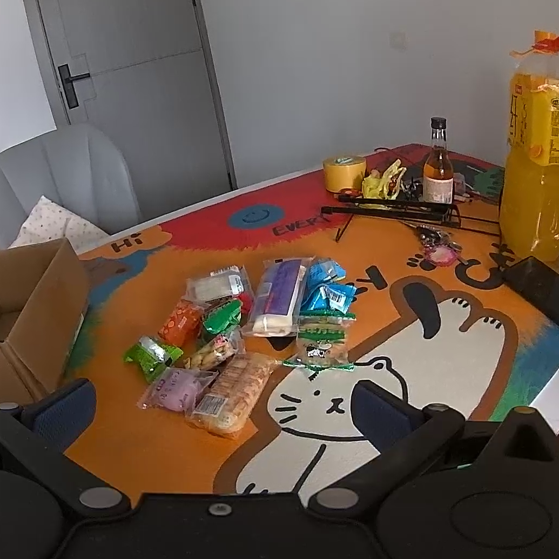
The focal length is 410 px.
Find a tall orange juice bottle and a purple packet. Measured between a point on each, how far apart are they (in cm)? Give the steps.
Tall orange juice bottle: pixel (541, 156), depth ≈ 33.6 cm
Purple packet: pixel (176, 388), depth ≈ 34.2 cm
Gap across the image ≈ 47.0 cm
Depth gap = 34.2 - 33.6 = 0.6 cm
Straight-line distance = sqrt(gap across the image^2 + depth gap^2) = sqrt(47.0^2 + 0.6^2) = 47.0 cm
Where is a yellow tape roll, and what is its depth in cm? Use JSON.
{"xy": [344, 175], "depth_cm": 65.5}
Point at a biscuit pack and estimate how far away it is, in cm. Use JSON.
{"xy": [236, 394], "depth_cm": 32.5}
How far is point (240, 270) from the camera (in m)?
0.488
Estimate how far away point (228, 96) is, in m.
1.932
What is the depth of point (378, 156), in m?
0.819
